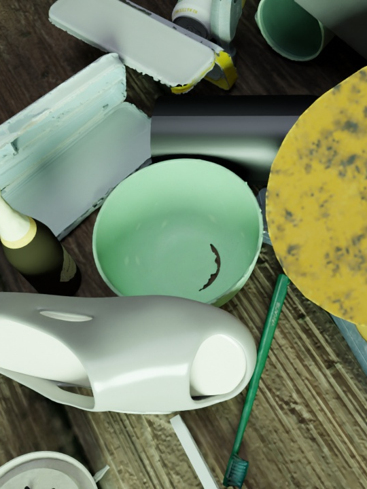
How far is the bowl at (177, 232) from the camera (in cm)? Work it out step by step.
Edges: (92, 232), (263, 232)
True size across the line of sight ≈ 15.5 cm
Apparent size = 263 - 92 = 171 px
Focal length ≈ 620 px
Distance from the camera = focal length × true size / apparent size = 620 × 15.5 / 171 = 56.2 cm
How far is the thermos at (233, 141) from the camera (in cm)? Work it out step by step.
Edges: (156, 101), (314, 101)
True size across the line of sight ≈ 15.2 cm
Apparent size = 314 - 156 = 158 px
Distance from the camera = focal length × true size / apparent size = 620 × 15.2 / 158 = 59.6 cm
